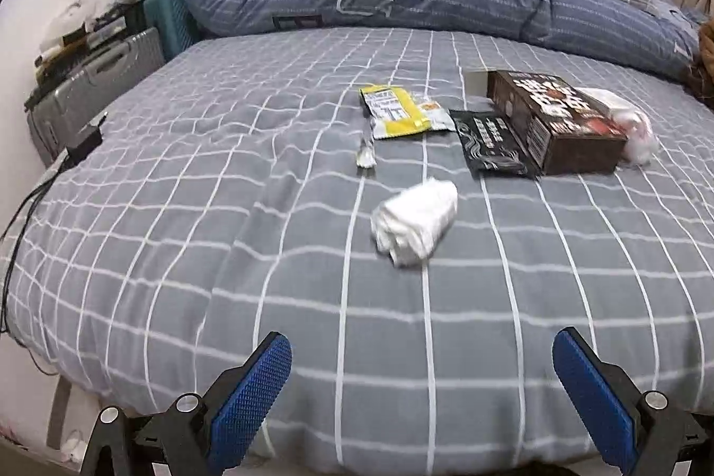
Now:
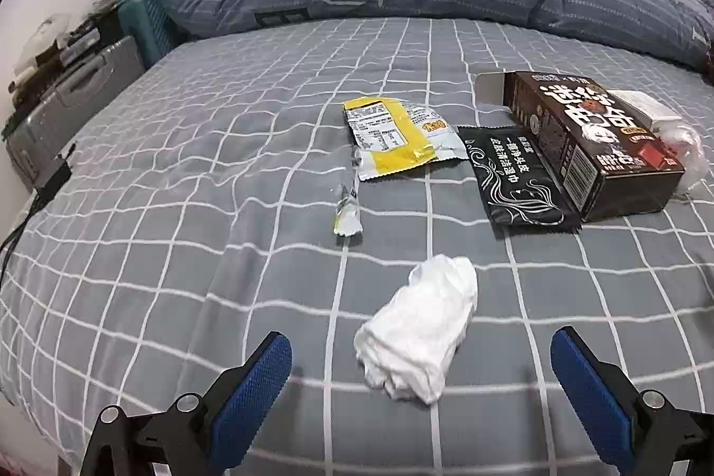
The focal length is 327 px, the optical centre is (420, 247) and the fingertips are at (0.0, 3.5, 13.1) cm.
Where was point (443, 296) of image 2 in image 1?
[433, 194]
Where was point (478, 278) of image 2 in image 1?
[458, 198]
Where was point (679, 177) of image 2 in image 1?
[623, 143]
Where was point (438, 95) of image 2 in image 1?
[435, 89]
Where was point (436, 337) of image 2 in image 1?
[428, 211]
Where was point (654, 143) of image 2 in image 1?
[604, 120]
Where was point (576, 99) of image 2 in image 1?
[541, 89]
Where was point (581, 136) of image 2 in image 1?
[540, 111]
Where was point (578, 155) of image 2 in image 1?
[537, 124]
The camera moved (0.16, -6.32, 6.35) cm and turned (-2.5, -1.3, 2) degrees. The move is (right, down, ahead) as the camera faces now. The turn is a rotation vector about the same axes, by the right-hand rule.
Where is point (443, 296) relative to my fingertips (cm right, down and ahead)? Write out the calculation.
Same point in image 1: (433, 194)
Lens distortion: small
Corrected for the turn = (433, 194) rotated by (2.5, 1.3, -2) degrees = (438, 179)
Disparity in y = 179 - 296 = -117 px
Pixels from centre = 179 - 247 = -68 px
Depth = (focal length * move down - pixels from centre * move ahead) / disparity = (327 * (-6.32) - (-68) * 6.35) / (-117) = (-2066.64 - (-431.8)) / (-117) = -1634.84 / (-117) = 14.0 cm
Right of the camera = (x - centre x) * depth / focal length = (443 - 420) * 14.0 / 327 = 1.0 cm
Down from the camera = (y - centre y) * depth / focal length = (296 - 247) * 14.0 / 327 = 2.1 cm
Offset = (right, down, depth) - fingertips = (1.0, 2.1, 14.0) - (0.0, 3.5, 13.1) = (1.0, -1.4, 0.9) cm
Between the fingers? maybe
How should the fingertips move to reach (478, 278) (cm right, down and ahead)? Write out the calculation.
Same point in image 1: (458, 198)
Lens distortion: small
Corrected for the turn = (458, 198) rotated by (2.5, 1.3, -2) degrees = (464, 182)
Disparity in y = 182 - 278 = -96 px
Pixels from centre = 182 - 247 = -65 px
Depth = (focal length * move down - pixels from centre * move ahead) / disparity = (327 * (-6.32) - (-65) * 6.35) / (-96) = (-2066.64 - (-412.75)) / (-96) = -1653.89 / (-96) = 17.2 cm
Right of the camera = (x - centre x) * depth / focal length = (478 - 420) * 17.2 / 327 = 3.1 cm
Down from the camera = (y - centre y) * depth / focal length = (278 - 247) * 17.2 / 327 = 1.6 cm
Offset = (right, down, depth) - fingertips = (3.1, 1.6, 17.2) - (0.0, 3.5, 13.1) = (3.1, -1.9, 4.1) cm
Between the fingers? no
